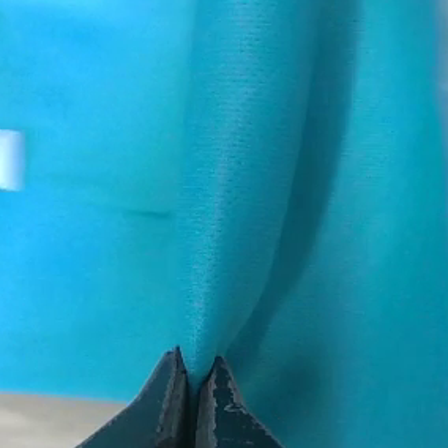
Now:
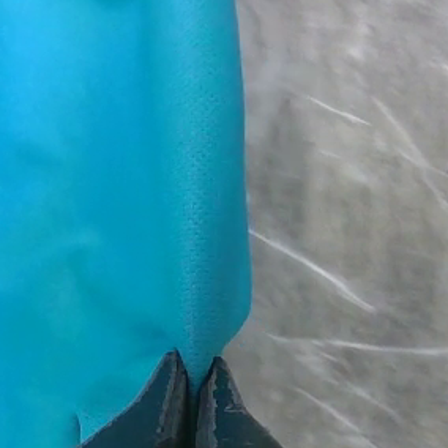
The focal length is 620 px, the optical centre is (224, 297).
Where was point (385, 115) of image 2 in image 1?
out of view
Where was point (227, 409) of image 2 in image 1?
on the gripper
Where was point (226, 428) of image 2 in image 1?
on the gripper
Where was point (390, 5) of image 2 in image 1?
out of view
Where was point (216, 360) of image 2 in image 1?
on the gripper
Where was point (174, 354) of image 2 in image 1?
on the gripper
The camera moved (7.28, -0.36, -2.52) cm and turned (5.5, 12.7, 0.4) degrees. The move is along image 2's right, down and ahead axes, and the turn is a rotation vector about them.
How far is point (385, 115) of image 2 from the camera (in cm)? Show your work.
Same point in image 1: out of view, so can't triangulate
Depth by eye: about 30.3 cm
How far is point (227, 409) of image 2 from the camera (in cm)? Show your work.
Same point in image 1: it moves with the camera, so can't triangulate
Depth by eye: about 10.7 cm
